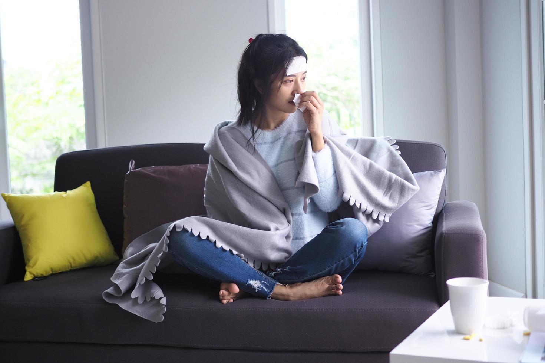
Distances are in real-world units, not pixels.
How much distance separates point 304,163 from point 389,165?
34 centimetres

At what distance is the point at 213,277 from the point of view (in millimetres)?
1602

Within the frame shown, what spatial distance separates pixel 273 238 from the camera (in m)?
1.70

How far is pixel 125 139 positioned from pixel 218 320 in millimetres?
1878

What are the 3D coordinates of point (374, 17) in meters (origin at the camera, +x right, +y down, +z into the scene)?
(0.59, -0.95, 2.96)

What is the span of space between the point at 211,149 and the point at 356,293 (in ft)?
2.46

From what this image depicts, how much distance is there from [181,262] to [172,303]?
0.42ft

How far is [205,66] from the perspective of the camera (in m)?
3.07

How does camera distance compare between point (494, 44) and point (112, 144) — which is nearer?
point (494, 44)

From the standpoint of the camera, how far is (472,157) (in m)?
2.77

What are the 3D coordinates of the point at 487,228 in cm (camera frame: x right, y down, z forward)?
(117, 26, 279)

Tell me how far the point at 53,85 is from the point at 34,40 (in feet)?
1.05

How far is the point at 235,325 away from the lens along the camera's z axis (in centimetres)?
151

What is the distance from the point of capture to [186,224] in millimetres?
1589

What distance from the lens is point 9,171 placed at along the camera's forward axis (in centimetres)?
331

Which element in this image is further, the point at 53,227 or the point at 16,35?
the point at 16,35

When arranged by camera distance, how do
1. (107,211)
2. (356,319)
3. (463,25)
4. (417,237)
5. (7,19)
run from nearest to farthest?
(356,319)
(417,237)
(107,211)
(463,25)
(7,19)

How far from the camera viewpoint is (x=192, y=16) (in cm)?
305

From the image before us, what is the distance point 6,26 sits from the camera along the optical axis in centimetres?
329

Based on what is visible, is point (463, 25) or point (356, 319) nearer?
point (356, 319)

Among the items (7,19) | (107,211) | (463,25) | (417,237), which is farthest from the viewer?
(7,19)

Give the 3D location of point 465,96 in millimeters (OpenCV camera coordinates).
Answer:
(1038, -459, 2758)

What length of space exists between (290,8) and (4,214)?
2.21m
